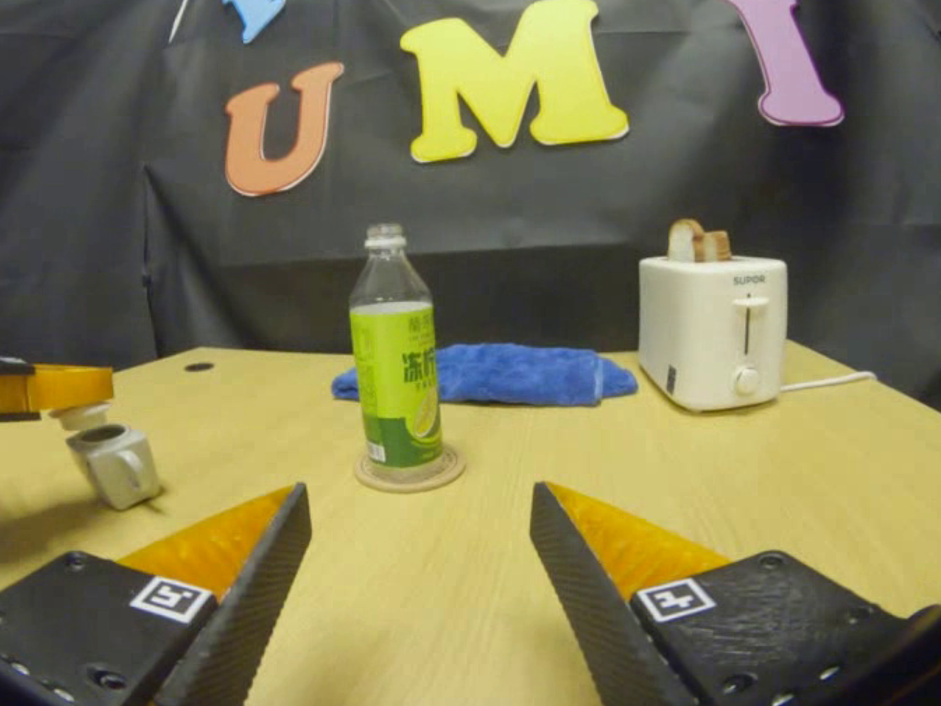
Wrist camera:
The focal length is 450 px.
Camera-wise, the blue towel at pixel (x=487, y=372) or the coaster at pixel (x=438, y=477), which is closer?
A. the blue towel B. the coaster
B.

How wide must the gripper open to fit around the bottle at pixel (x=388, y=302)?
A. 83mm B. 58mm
B.

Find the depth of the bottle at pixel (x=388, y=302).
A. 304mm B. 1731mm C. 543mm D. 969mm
A.

